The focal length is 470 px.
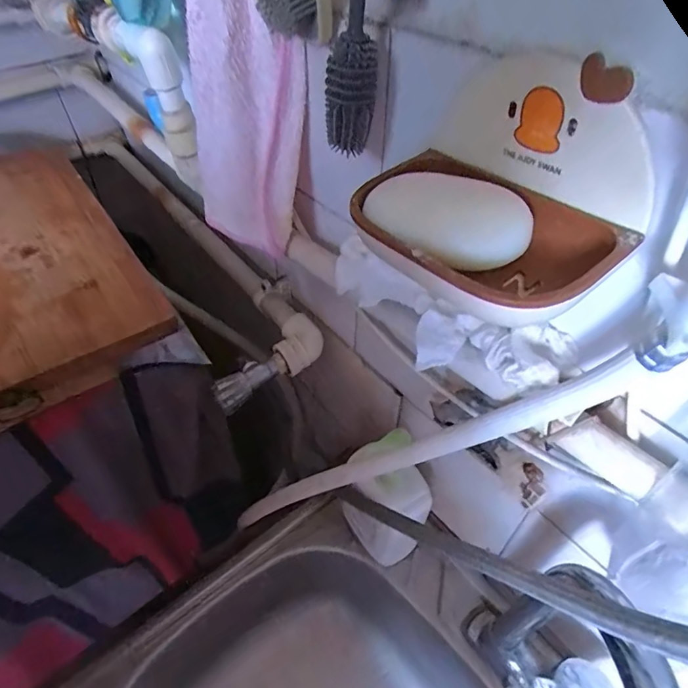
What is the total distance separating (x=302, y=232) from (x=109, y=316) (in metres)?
0.181

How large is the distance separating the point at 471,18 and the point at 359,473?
0.324m

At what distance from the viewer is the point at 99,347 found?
1.171 ft

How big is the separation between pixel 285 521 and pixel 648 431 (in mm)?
387

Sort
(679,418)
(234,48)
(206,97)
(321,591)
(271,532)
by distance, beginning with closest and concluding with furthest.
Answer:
(679,418) → (234,48) → (206,97) → (271,532) → (321,591)

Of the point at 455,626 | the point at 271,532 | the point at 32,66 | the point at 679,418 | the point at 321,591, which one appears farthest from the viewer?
the point at 32,66

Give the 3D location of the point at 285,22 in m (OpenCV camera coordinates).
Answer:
(-0.042, -0.229, 0.332)

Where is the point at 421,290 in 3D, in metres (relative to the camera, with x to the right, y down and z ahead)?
(0.057, -0.039, 0.341)

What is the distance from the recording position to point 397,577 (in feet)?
1.615

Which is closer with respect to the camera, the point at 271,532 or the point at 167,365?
the point at 167,365

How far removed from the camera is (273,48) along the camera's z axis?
35.0 cm

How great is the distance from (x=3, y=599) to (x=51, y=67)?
672mm

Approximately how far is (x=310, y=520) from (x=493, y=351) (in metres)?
0.333

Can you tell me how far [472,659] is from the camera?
0.444m

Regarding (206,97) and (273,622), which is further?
(273,622)

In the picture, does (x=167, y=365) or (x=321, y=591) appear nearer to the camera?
(x=167, y=365)

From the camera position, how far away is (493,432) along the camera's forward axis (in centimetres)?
29.8

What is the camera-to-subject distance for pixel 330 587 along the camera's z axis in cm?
57.9

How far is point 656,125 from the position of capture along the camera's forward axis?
0.198 m

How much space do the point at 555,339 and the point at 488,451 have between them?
0.511ft

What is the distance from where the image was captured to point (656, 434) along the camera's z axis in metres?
0.272

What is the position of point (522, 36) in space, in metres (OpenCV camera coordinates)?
(0.095, -0.164, 0.248)

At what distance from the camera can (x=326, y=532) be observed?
525 mm
